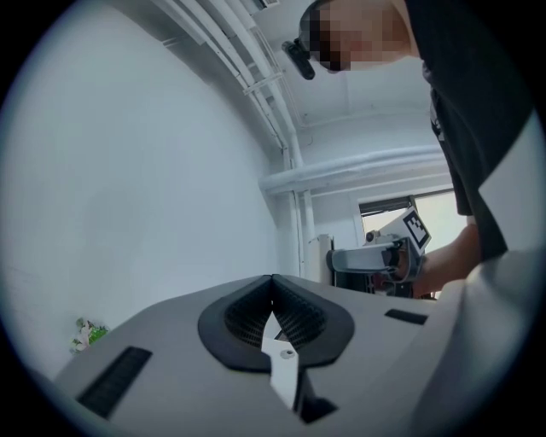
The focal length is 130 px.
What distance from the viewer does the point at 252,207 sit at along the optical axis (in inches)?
48.80

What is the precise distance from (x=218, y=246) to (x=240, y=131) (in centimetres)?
116.9

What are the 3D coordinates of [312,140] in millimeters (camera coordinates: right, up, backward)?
(572, 1108, -1645)

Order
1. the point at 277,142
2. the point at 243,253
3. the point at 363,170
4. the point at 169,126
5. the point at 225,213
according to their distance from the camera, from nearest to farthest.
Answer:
the point at 169,126 < the point at 225,213 < the point at 243,253 < the point at 363,170 < the point at 277,142

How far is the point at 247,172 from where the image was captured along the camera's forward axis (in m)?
1.243

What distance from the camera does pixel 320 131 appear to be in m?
1.638

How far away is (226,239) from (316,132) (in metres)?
1.886

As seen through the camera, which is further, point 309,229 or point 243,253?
point 309,229

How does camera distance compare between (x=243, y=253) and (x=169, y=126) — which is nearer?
(x=169, y=126)

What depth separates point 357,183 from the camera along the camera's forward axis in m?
1.492

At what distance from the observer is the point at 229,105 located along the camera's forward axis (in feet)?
3.379

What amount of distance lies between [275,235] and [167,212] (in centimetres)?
128.0

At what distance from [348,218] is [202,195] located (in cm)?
156.5

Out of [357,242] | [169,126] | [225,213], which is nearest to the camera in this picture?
[169,126]

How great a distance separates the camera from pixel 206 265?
2.253 ft

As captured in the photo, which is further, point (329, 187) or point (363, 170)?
point (329, 187)

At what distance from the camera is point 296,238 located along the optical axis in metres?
1.436

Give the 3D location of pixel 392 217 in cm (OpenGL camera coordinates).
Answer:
(161.2, 0.3, -136.1)

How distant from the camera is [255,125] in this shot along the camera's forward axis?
5.034 ft

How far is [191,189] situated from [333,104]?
2165 mm

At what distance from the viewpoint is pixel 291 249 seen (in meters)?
1.650

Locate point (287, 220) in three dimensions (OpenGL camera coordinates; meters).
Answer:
(0.197, -0.044, -1.761)

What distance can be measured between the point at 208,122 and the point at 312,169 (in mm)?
1028
